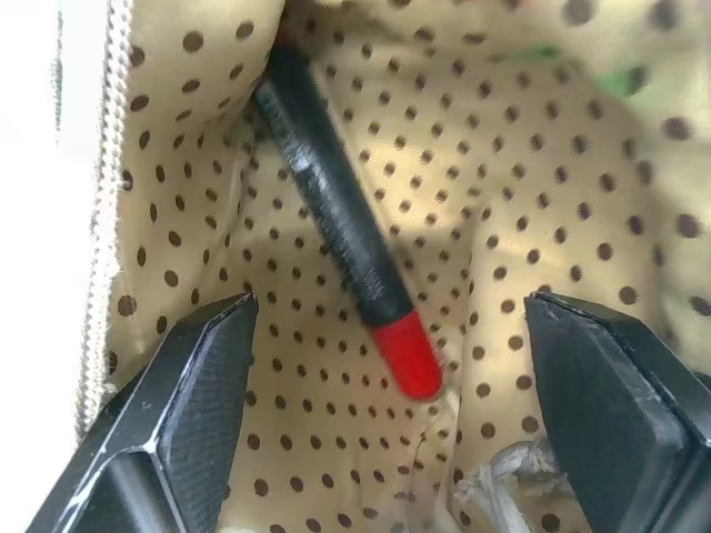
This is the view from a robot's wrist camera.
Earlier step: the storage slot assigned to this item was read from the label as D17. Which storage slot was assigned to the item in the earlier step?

Slot D17

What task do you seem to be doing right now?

Reaching to pick up a slim pen-like object

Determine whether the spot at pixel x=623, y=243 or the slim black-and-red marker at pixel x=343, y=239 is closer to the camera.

spot at pixel x=623, y=243

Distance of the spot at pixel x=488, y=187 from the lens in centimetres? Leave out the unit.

12.5

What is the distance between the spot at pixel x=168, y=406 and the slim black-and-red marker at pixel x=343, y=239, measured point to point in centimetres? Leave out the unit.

8.3

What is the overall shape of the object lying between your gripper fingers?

Long, thin and rod-like

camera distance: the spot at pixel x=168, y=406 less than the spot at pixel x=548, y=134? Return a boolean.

true

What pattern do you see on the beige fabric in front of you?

It is covered in dark brown polka dots.

